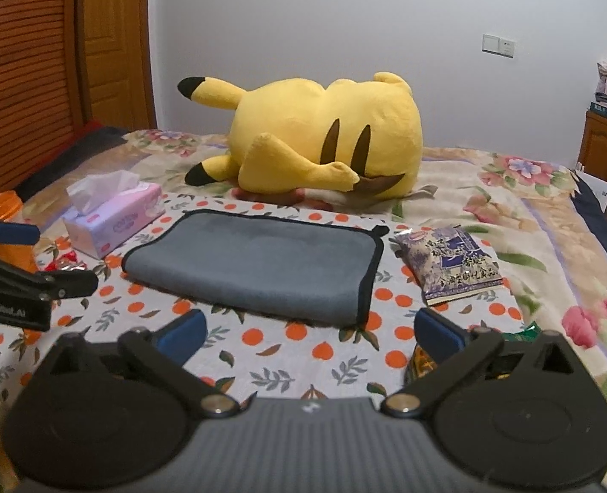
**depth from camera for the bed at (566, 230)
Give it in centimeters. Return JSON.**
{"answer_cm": 48.4}

